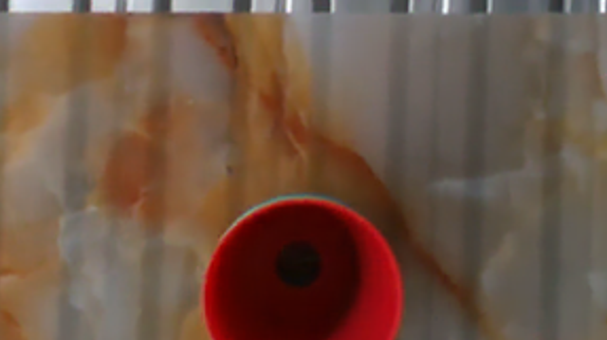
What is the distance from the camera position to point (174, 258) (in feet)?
1.452

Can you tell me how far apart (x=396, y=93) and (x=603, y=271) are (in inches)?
4.85

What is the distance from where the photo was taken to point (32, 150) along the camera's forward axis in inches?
17.66

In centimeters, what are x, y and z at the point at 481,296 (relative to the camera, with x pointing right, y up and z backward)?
(8.1, -5.8, -44.0)

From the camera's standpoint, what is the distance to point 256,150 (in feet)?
1.462

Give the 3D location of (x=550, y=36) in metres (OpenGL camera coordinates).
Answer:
(0.114, 0.062, -0.437)

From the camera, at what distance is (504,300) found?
0.438 m

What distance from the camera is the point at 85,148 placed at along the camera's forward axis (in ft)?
1.465

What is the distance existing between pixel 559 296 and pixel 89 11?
0.872 ft

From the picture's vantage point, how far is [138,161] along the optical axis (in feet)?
1.463

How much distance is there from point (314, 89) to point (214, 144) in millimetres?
53

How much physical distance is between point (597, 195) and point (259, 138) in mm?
157

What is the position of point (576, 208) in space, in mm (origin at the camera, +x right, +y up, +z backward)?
(125, -17, -437)

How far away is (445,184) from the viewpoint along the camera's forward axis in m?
0.443

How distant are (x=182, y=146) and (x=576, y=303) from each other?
0.634 ft

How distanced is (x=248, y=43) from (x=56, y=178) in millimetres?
110

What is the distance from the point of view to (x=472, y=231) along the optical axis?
442 millimetres

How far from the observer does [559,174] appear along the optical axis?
43.8 cm
